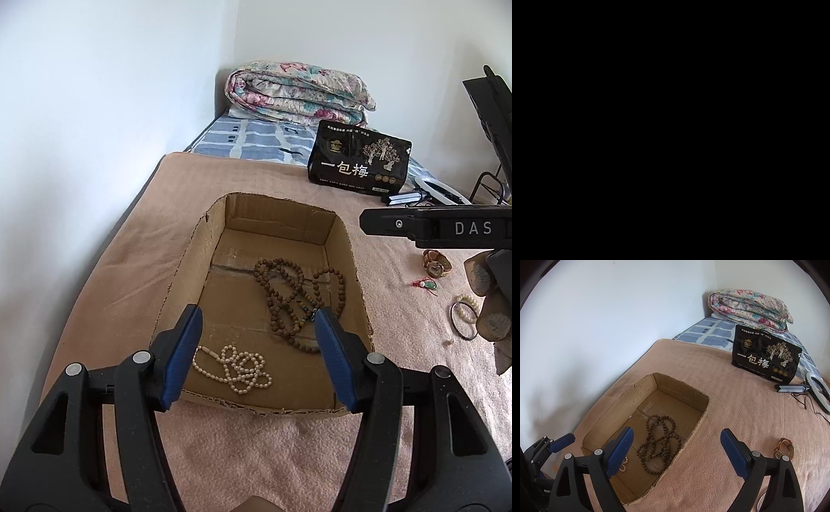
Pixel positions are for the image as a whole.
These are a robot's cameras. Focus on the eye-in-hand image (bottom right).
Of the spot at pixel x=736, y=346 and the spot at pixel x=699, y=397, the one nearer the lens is the spot at pixel x=699, y=397.
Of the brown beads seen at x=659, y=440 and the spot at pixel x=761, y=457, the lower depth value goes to the spot at pixel x=761, y=457.
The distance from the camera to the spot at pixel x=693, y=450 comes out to 8.8in.
